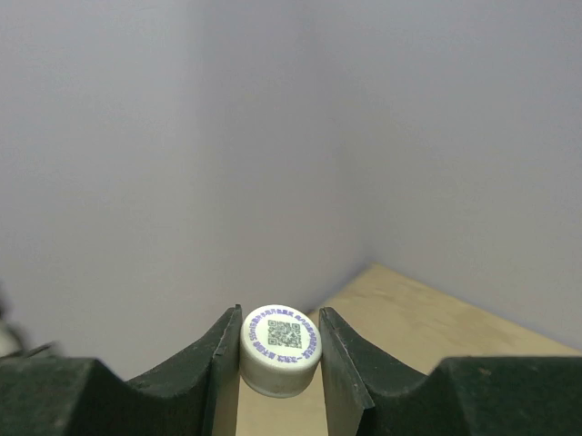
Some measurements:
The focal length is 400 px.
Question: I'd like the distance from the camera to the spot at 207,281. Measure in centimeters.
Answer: I'd estimate 78 cm.

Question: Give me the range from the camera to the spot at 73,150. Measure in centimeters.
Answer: It's roughly 61 cm from the lens.

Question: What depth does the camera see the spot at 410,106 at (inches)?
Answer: 28 in from the camera.

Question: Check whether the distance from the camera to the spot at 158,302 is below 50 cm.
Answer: no

